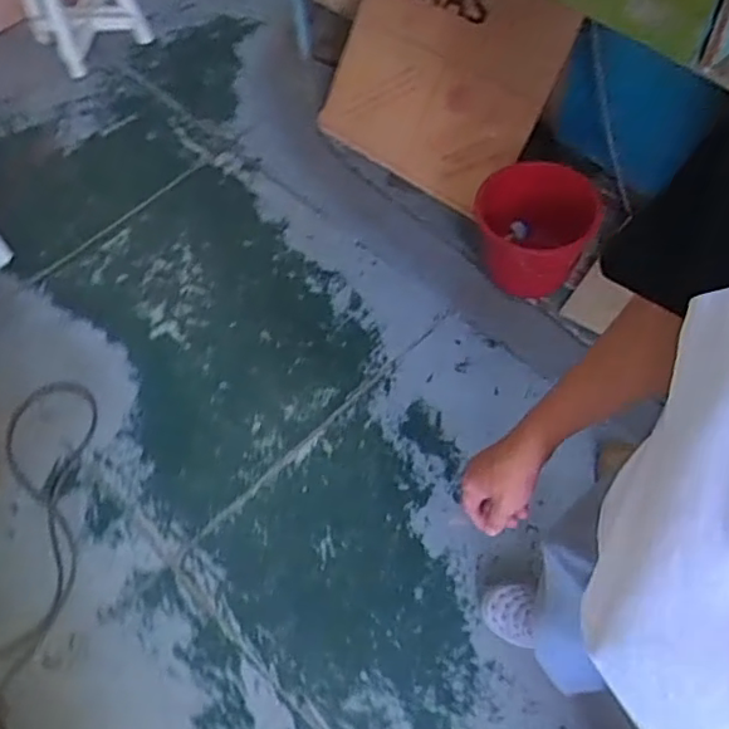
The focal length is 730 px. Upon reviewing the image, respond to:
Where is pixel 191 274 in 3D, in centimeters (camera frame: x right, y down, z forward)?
(-46.9, -24.4, 198.8)

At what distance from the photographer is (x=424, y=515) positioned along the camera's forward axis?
5.229ft

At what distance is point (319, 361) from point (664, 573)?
146.4 cm

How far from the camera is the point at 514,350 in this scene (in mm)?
1766

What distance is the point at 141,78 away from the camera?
2378 millimetres

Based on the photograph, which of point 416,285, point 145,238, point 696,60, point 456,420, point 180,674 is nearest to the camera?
point 696,60

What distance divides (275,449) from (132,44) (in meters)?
1.60

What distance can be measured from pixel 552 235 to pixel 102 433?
1.23m

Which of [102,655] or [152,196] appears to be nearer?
[102,655]

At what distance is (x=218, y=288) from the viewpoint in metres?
1.96

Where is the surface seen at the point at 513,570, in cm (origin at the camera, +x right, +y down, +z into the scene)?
(30.7, 42.3, 150.7)

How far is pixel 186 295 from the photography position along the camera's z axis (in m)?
1.96

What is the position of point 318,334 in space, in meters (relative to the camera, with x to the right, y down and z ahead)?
(-0.116, -0.074, 1.845)

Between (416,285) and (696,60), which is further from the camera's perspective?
(416,285)

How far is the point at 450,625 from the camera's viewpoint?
146.9 cm

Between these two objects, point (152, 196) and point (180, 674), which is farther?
point (152, 196)

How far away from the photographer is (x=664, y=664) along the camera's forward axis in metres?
0.41

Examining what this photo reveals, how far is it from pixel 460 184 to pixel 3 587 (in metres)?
1.50

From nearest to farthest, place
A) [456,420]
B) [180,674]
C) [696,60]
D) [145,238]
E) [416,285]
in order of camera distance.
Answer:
[696,60] < [180,674] < [456,420] < [416,285] < [145,238]

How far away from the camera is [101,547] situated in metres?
1.58

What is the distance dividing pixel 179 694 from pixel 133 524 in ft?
1.21

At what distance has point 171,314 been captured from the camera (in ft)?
6.30

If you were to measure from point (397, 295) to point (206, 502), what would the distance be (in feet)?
2.27
